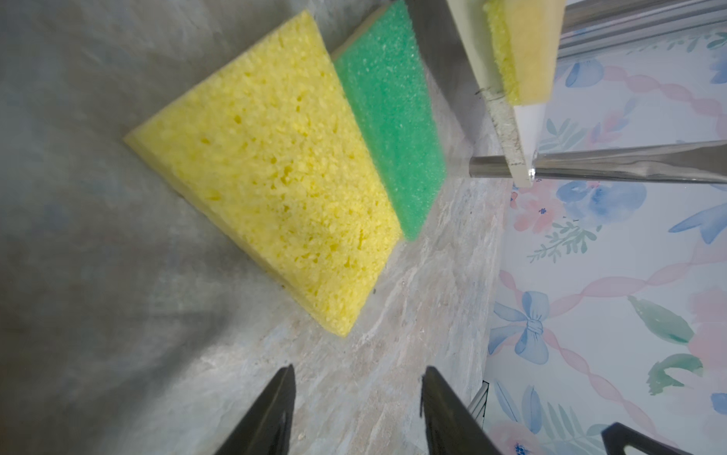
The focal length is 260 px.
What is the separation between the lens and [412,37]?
6.03 inches

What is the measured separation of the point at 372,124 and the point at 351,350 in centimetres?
13.3

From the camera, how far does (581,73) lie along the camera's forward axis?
0.59 metres

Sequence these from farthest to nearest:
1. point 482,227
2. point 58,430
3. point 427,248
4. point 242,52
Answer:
point 482,227 → point 427,248 → point 242,52 → point 58,430

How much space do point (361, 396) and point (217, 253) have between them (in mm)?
149

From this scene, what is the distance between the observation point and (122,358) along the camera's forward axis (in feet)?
0.26

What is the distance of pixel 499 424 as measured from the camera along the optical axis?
595 millimetres

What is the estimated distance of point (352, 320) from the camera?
0.14 metres

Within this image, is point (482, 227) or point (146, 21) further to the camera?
point (482, 227)

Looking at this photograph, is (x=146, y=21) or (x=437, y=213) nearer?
(x=146, y=21)

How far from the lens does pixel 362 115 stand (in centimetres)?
12.7

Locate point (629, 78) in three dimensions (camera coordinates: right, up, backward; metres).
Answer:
(0.535, 0.281, -0.539)

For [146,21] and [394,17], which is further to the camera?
[394,17]

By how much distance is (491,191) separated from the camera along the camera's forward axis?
0.43 meters

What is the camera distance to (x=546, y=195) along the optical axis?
594mm

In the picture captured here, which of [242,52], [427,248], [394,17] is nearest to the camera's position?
[242,52]

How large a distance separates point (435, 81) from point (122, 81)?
216 mm

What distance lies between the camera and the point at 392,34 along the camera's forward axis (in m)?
0.14

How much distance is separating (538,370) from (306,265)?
26.07 inches

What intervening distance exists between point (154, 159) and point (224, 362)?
0.253 ft

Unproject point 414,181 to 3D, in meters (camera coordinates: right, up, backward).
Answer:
(0.034, 0.029, -0.174)

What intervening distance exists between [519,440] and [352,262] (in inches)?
27.38

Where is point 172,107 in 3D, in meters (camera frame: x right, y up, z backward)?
(-0.052, 0.031, -0.070)
